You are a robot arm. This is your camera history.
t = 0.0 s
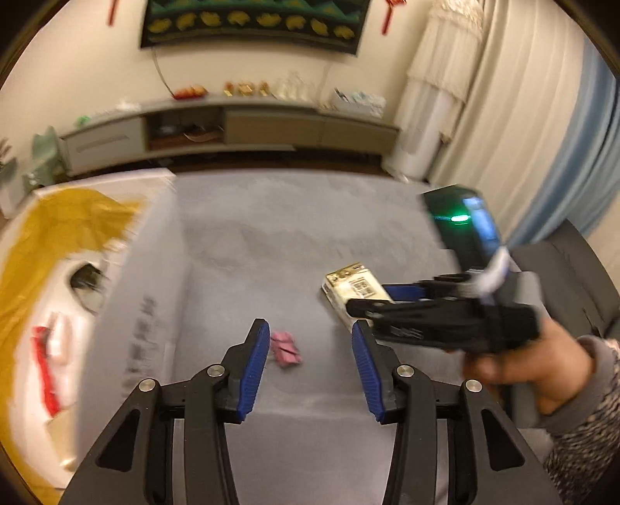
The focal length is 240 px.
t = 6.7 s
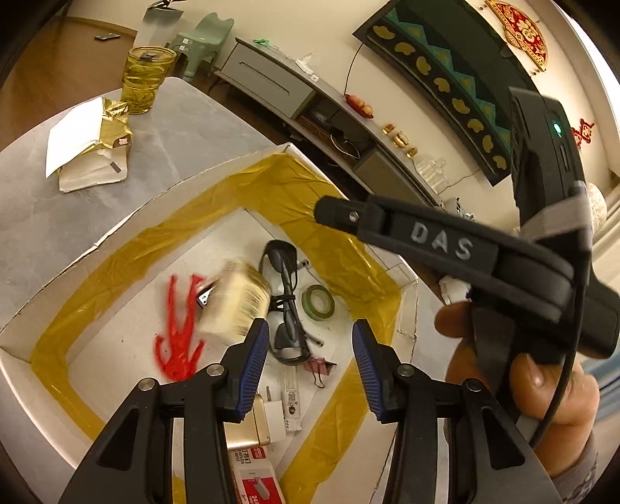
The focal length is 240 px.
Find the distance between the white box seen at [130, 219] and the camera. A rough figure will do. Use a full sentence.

The white box seen at [130, 219] is at a depth of 4 in.

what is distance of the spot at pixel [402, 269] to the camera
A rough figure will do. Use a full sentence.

The camera depth at the spot at pixel [402, 269] is 11 in.

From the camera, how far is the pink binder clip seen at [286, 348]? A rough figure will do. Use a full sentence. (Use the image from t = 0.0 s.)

The picture puts the pink binder clip seen at [286, 348] at a depth of 8 in.

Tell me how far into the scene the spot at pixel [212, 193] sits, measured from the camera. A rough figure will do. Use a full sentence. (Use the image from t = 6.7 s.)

As far as I can tell, the spot at pixel [212, 193] is 7 in from the camera.

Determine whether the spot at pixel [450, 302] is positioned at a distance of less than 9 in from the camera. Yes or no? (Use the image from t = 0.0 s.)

Yes

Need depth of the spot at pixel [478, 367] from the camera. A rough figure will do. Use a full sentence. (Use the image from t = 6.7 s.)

Along the camera's viewing axis, the spot at pixel [478, 367] is 3 in out.

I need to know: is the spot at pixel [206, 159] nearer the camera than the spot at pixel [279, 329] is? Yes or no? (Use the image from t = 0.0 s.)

No

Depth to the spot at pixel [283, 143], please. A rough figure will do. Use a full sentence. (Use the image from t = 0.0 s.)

Looking through the camera, the spot at pixel [283, 143] is about 51 in away.

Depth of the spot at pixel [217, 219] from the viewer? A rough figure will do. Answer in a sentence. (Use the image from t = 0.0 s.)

The distance between the camera and the spot at pixel [217, 219] comes out to 13 in.

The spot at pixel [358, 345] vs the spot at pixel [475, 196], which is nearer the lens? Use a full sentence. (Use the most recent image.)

Out of the spot at pixel [358, 345] and the spot at pixel [475, 196], closest to the camera is the spot at pixel [358, 345].

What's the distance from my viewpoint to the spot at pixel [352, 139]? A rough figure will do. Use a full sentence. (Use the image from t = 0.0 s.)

The spot at pixel [352, 139] lies at roughly 55 in from the camera.

